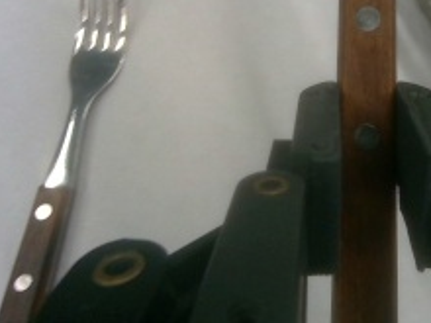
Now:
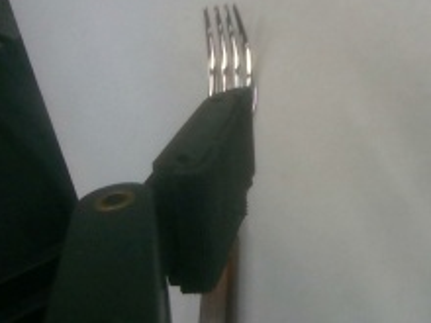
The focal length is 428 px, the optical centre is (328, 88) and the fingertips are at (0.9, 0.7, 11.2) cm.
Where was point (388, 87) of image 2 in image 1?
[254, 70]
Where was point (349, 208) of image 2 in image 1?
[194, 178]
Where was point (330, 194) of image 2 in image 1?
[177, 162]
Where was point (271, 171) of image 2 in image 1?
[122, 132]
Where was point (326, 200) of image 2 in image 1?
[172, 168]
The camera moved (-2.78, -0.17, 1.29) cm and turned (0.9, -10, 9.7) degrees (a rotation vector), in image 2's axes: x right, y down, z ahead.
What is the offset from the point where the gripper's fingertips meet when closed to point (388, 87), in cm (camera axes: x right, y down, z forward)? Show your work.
In image 1: (254, 70)
Lens distortion: small
Without the rotation = (254, 70) rotated by (-0.9, 10, -9.7) degrees = (328, 83)
Disparity in x = 328 − 388 = -60 px
Pixels from centre = 328 − 328 = 0 px
Depth = (focal length × move right − pixels from centre × move ahead) ÷ disparity = (428 × (-2.78) − 0 × 1.29) ÷ (-60) = (-1189.84 − 0) ÷ (-60) = -1189.84 ÷ (-60) = 19.8 cm
Right of the camera = (x − centre x) × depth ÷ focal length = (388 − 328) × 19.8 ÷ 428 = 2.8 cm
Down from the camera = (y − centre y) × depth ÷ focal length = (87 − 88) × 19.8 ÷ 428 = 0.0 cm
Offset = (right, down, depth) − fingertips = (2.8, 0.0, 19.8) − (0.9, 0.7, 11.2) = (1.9, -0.7, 8.6) cm
If I closed now, would that point be between the fingertips? no
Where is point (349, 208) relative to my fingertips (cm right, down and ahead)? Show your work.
In image 1: (194, 178)
Lens distortion: small
Without the rotation = (194, 178) rotated by (-0.9, 10, -9.7) degrees = (289, 196)
Disparity in x = 289 − 349 = -60 px
Pixels from centre = 289 − 328 = -39 px
Depth = (focal length × move right − pixels from centre × move ahead) ÷ disparity = (428 × (-2.78) − (-39) × 1.29) ÷ (-60) = (-1189.84 − (-50.31)) ÷ (-60) = -1139.53 ÷ (-60) = 19.0 cm
Right of the camera = (x − centre x) × depth ÷ focal length = (349 − 328) × 19.0 ÷ 428 = 0.9 cm
Down from the camera = (y − centre y) × depth ÷ focal length = (208 − 88) × 19.0 ÷ 428 = 5.3 cm
Offset = (right, down, depth) − fingertips = (0.9, 5.3, 19.0) − (0.9, 0.7, 11.2) = (0.0, 4.6, 7.8) cm
If I closed now, would that point be between the fingertips? no
